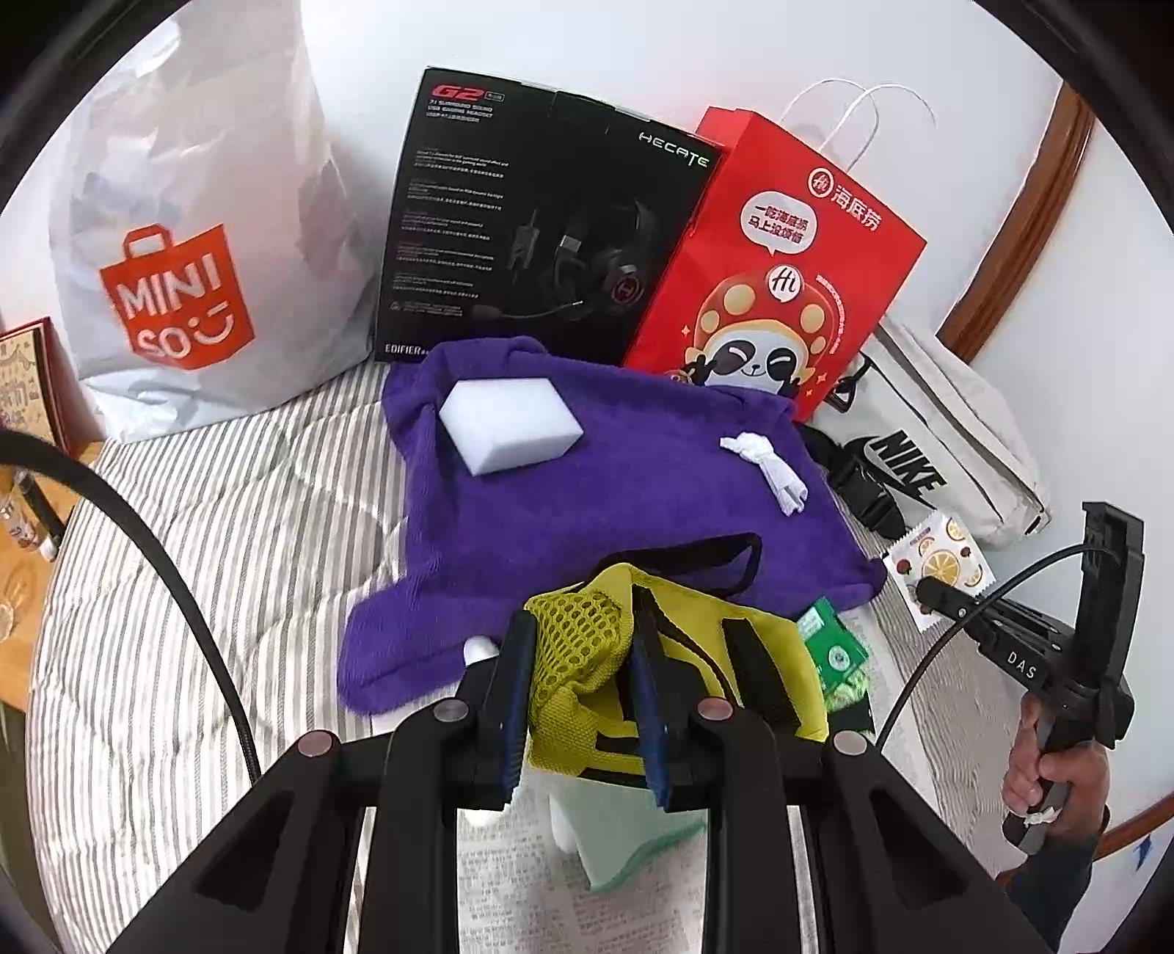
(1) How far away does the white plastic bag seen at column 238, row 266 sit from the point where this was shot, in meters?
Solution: 0.16 m.
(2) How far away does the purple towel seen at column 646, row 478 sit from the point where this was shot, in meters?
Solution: 0.33 m.
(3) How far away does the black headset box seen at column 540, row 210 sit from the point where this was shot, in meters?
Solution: 0.26 m.
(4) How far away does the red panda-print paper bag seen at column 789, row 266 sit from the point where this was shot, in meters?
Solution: 0.31 m.
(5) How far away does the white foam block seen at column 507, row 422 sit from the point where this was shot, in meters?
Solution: 0.26 m.
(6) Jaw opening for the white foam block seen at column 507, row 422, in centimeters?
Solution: 6 cm.
